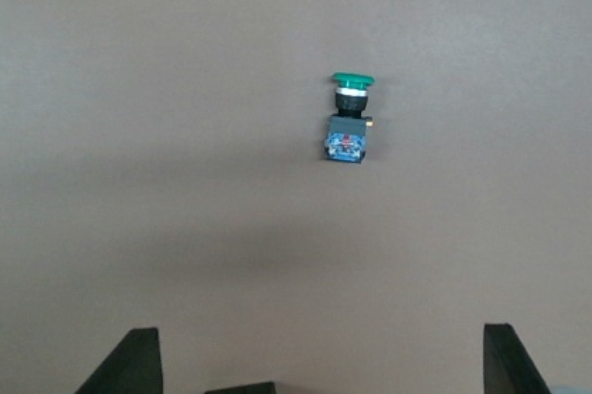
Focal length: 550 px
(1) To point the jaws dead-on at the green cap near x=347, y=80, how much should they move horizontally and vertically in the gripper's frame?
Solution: right 4 mm, up 71 mm
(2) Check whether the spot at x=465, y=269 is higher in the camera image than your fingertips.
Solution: yes
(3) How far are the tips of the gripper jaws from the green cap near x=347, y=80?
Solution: 339 mm
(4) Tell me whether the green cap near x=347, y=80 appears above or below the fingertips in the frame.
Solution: above
